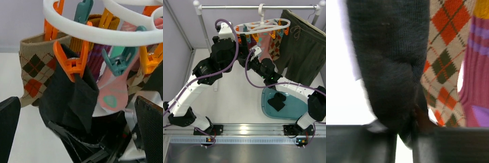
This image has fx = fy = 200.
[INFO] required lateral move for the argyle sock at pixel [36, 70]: left
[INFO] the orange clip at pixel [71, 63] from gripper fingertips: 3 in
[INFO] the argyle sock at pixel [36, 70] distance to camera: 11 in
